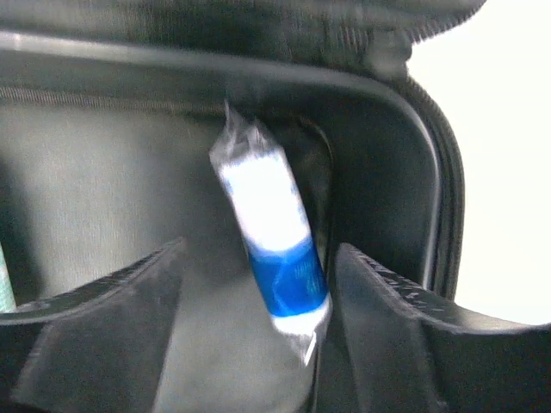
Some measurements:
Prompt: Is the lid located at the right of the gripper, in this picture? Answer yes or no.
Response: Yes.

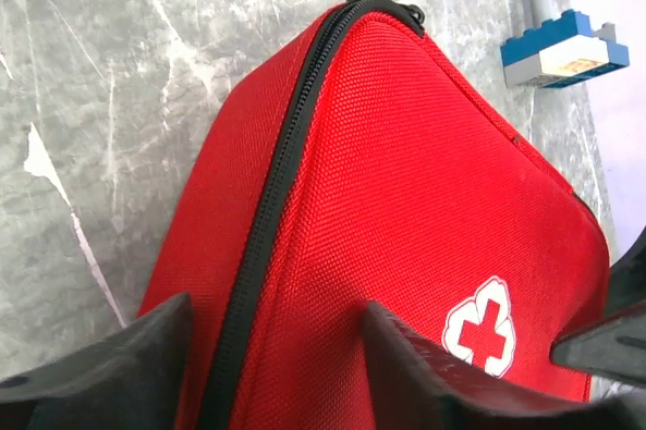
Prompt: Is the black zipper located at the right of the gripper, in this picture? Answer yes or no.
Response: No.

